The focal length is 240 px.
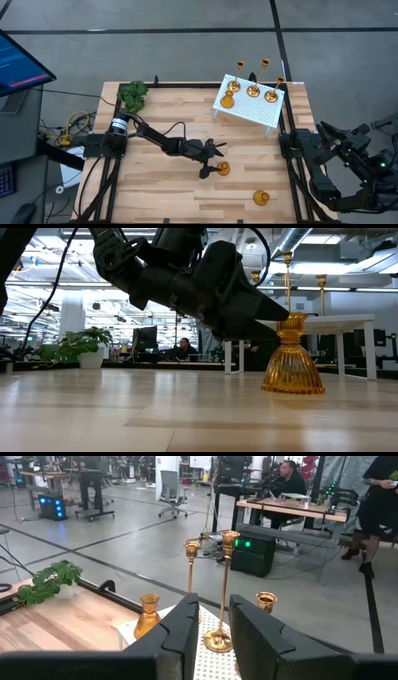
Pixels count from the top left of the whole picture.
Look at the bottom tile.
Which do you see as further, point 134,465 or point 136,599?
point 134,465

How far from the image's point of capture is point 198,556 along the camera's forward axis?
3402 millimetres

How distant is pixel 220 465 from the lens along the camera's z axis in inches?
122.37

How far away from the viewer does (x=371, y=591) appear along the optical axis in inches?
107.12

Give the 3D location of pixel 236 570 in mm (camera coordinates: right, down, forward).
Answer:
(461, 31, 3024)

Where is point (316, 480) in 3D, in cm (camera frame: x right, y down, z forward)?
(177.9, -131.8, 362.5)

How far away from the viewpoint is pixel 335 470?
3525 millimetres

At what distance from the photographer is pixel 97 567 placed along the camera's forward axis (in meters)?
2.815

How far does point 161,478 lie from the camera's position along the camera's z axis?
5063 mm

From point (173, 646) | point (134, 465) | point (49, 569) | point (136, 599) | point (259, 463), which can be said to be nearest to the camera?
point (173, 646)

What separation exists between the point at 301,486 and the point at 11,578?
344.4cm

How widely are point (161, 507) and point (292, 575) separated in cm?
373.6

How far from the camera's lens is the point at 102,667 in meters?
0.034

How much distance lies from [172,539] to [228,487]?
1264 mm

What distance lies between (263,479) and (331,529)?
1.025 m

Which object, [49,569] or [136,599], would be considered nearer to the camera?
[49,569]

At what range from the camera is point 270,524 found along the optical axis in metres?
3.015

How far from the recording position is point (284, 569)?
3.119 metres

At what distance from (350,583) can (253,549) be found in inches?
48.11

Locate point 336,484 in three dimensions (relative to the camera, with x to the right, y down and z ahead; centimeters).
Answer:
(171.4, -103.9, 299.0)

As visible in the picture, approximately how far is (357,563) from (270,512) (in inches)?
62.47

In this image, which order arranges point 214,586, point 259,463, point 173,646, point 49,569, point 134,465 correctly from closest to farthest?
1. point 173,646
2. point 49,569
3. point 214,586
4. point 259,463
5. point 134,465

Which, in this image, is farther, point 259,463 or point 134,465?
point 134,465
